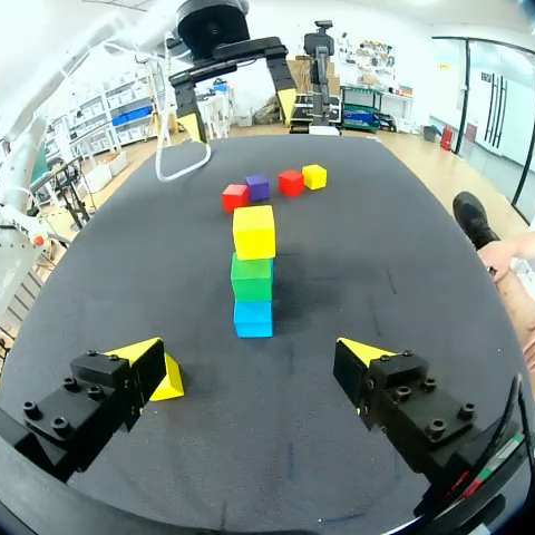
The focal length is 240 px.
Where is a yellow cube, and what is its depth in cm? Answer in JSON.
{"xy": [254, 225], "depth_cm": 16.8}
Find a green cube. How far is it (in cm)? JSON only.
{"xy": [252, 275], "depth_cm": 17.5}
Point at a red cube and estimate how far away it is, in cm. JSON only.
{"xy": [234, 197], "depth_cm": 32.3}
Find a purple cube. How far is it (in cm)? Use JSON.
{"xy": [259, 192], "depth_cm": 34.8}
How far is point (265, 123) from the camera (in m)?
3.433
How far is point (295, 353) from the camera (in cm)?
18.6
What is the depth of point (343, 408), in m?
0.147
